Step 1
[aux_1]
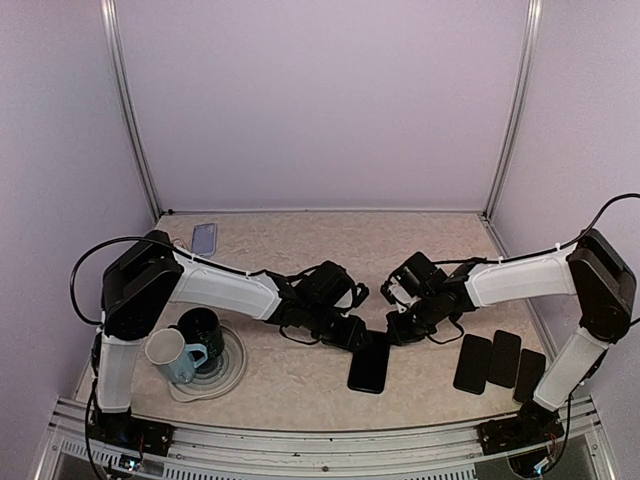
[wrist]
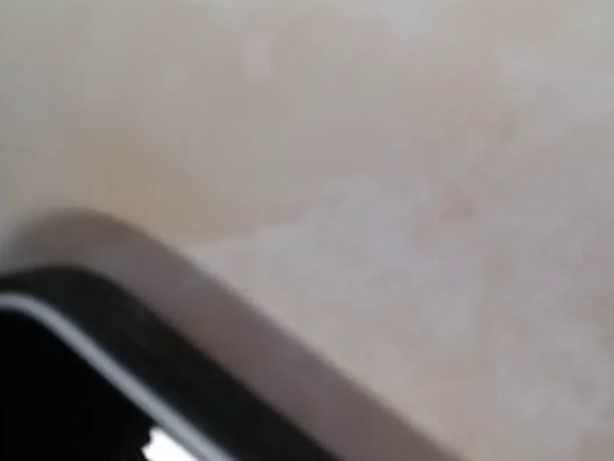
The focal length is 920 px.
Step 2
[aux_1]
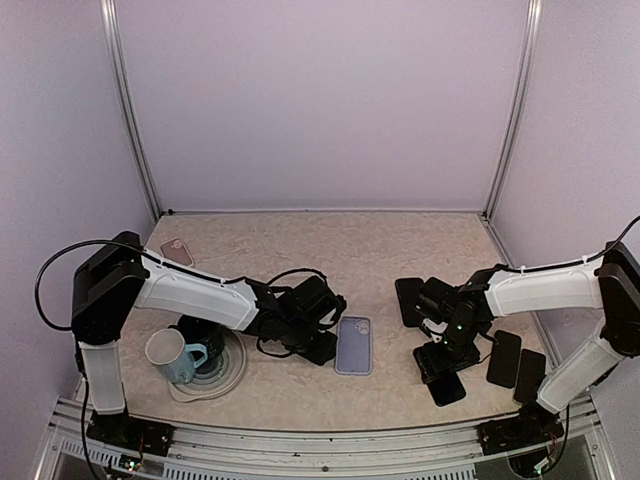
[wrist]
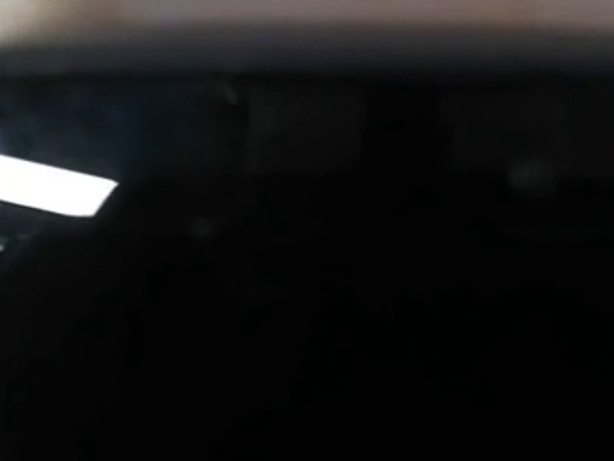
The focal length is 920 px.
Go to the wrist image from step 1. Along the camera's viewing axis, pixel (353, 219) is 9.8 centimeters out.
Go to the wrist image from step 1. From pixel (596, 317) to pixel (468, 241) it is 1.5 centimeters.
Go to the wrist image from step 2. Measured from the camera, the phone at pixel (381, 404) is 6.9 centimeters away.
